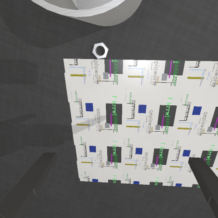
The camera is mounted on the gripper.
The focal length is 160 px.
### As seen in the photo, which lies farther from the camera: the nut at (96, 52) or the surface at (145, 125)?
The surface at (145, 125)

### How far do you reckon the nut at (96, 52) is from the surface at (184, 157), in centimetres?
20.1 cm

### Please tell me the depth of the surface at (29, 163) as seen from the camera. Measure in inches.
11.0 in

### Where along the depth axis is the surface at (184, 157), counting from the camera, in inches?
9.4 in

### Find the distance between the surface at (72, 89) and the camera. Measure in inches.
8.3 in

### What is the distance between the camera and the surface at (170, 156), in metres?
0.241 m

